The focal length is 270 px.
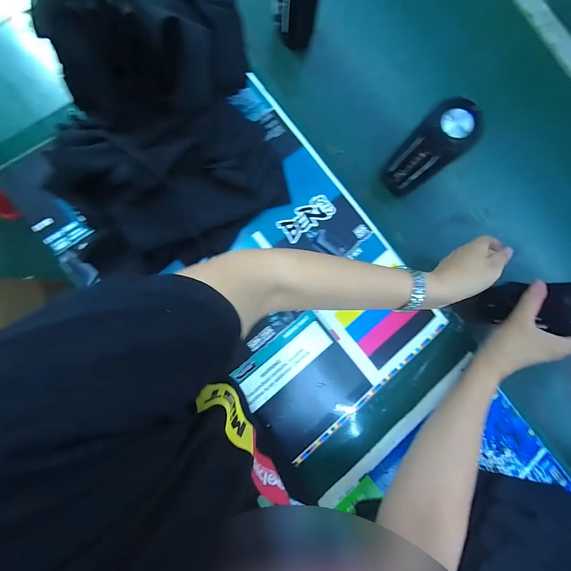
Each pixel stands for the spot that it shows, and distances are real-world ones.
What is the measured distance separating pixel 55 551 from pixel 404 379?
1.353 feet

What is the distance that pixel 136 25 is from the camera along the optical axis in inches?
9.16

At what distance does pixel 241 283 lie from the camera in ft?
0.831

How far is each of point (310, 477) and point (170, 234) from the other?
0.372m

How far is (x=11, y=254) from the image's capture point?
3.571ft

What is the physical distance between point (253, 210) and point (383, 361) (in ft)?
0.954

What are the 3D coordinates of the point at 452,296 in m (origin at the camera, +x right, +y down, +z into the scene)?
(0.199, 0.013, 0.325)

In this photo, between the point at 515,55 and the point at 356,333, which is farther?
the point at 515,55

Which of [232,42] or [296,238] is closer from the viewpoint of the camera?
[232,42]

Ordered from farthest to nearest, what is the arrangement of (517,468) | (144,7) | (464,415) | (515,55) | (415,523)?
1. (515,55)
2. (517,468)
3. (464,415)
4. (415,523)
5. (144,7)

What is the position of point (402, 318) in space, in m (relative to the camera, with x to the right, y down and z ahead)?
(0.176, 0.050, 0.412)

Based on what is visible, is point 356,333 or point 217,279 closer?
point 217,279

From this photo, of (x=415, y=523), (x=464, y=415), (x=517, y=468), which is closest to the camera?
(x=415, y=523)

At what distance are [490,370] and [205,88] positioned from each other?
489 millimetres

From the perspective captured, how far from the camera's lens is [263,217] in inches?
15.53

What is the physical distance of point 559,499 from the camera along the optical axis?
41.5 centimetres

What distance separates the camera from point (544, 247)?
687 mm

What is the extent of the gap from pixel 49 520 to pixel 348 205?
1.382 feet

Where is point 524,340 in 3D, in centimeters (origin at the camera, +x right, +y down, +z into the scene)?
(31.0, 7.1, 35.4)

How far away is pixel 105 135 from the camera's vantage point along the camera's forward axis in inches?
11.35

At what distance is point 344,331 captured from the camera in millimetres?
403

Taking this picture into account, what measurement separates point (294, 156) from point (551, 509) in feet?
2.139

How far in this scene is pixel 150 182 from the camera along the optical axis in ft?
0.995
